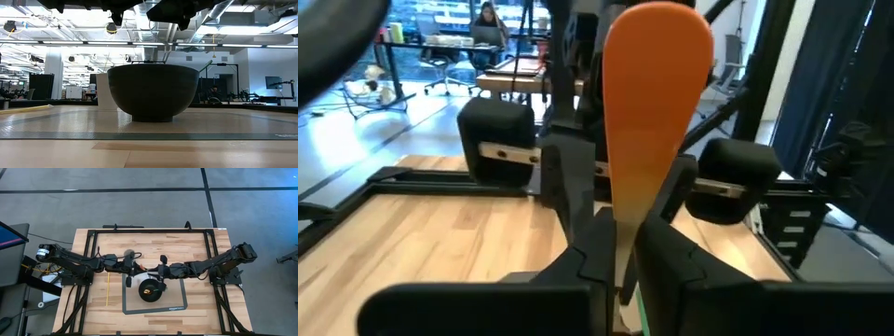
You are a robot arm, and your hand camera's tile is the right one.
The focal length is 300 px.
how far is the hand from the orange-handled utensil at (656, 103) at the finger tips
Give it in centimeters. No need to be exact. 5 cm
